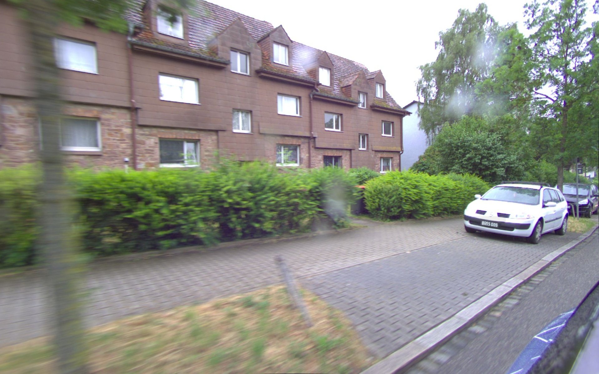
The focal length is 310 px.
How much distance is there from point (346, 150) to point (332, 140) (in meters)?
1.65

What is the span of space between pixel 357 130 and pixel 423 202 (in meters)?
10.9

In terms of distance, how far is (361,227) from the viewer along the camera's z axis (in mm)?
8794

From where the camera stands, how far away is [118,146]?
11.7 metres

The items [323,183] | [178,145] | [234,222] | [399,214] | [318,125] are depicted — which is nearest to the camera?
[234,222]

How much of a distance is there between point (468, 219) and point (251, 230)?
6.05m

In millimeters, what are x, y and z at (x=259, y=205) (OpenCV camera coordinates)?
(-763, 448, 6485)

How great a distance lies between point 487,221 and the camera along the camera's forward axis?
8.12m

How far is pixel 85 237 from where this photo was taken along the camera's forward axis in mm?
4971

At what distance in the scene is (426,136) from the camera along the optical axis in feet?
110

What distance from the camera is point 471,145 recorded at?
17570 millimetres

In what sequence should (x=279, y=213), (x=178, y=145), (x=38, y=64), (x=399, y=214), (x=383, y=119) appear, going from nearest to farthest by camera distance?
(x=38, y=64) < (x=279, y=213) < (x=399, y=214) < (x=178, y=145) < (x=383, y=119)

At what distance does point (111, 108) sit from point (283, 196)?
28.2 ft

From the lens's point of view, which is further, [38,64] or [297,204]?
[297,204]

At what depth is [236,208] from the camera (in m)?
6.52

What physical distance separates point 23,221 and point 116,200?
113 cm

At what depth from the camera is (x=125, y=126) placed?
11868mm

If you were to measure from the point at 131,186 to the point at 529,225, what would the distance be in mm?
8800

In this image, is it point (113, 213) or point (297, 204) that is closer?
point (113, 213)

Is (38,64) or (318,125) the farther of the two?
(318,125)

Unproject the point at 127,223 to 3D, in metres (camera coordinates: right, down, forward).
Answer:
(-2.91, 0.68, 5.36)

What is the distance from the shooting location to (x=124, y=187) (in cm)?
485

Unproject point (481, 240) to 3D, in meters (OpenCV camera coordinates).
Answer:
(4.66, 1.37, 7.76)
